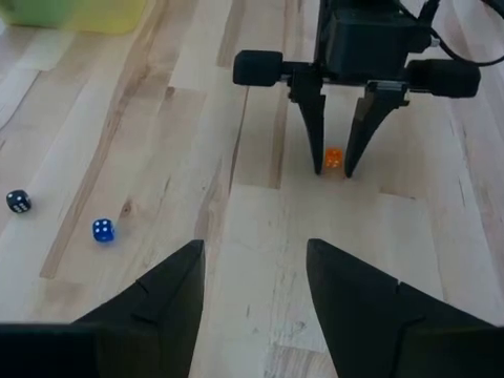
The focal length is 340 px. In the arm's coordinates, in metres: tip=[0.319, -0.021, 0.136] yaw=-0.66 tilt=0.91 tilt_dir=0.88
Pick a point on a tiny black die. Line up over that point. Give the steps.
Tiny black die: pixel (16, 201)
Going straight down, the gripper lands at: (234, 335)
Offset right in the picture ≈ -0.175 m
Offset up in the picture ≈ 0.098 m
Picture right, in the arm's axes = (cos(yaw), sin(yaw)) = (cos(-0.66), sin(-0.66)) = (0.790, -0.613)
Picture up, in the arm's axes = (-sin(yaw), cos(yaw)) = (0.613, 0.790)
Move = offset right × picture right + offset up × picture up = -0.175 × (0.790, -0.613) + 0.098 × (0.613, 0.790) = (-0.078, 0.185) m
Goal = tip + move = (0.319, -0.021) + (-0.078, 0.185) = (0.241, 0.164) m
Length of the move = √((-0.078)² + 0.185²) = 0.201 m
Lined up before the move (within 0.02 m)? 0.201 ≥ 0.02, so no
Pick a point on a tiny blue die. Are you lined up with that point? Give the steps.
Tiny blue die: pixel (103, 231)
Going straight down, the gripper lands at: (234, 335)
Offset right in the picture ≈ -0.101 m
Offset up in the picture ≈ 0.073 m
Picture right, in the arm's axes = (cos(yaw), sin(yaw)) = (cos(-0.66), sin(-0.66)) = (0.790, -0.613)
Picture up, in the arm's axes = (-sin(yaw), cos(yaw)) = (0.613, 0.790)
Move = offset right × picture right + offset up × picture up = -0.101 × (0.790, -0.613) + 0.073 × (0.613, 0.790) = (-0.035, 0.120) m
Goal = tip + move = (0.319, -0.021) + (-0.035, 0.120) = (0.284, 0.099) m
Length of the move = √((-0.035)² + 0.120²) = 0.125 m
Lined up (within 0.02 m)? 0.125 ≥ 0.02, so no
